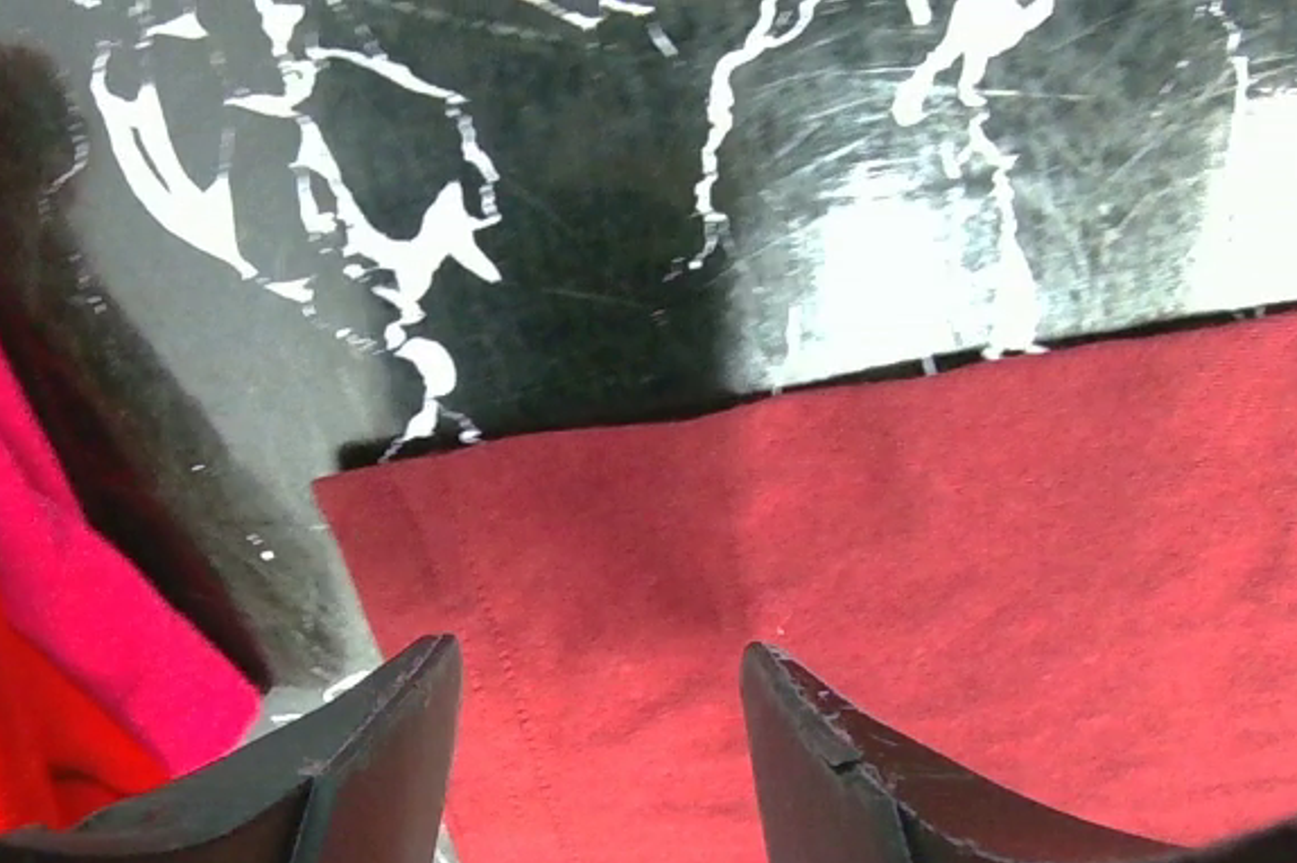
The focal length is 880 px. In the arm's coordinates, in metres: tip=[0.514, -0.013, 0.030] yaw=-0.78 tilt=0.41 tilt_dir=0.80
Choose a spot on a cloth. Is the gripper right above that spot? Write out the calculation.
Cloth: pixel (1051, 561)
Going straight down, the gripper lands at: (601, 617)
Offset right in the image ≈ 0.079 m
Offset up in the image ≈ 0.014 m
Image right, in the arm's axes = (cos(yaw), sin(yaw)) = (cos(-0.78), sin(-0.78)) = (0.711, -0.703)
Image up, in the arm's axes = (-sin(yaw), cos(yaw)) = (0.703, 0.711)
Move = offset right · image right + offset up · image up = 0.079 · (0.711, -0.703) + 0.014 · (0.703, 0.711) = (0.066, -0.046) m
Goal = tip + move = (0.514, -0.013) + (0.066, -0.046) = (0.580, -0.059) m
Length of the move = √(0.066² + (-0.046)²) = 0.080 m
Lined up (within 0.02 m)? 0.080 ≥ 0.02, so no
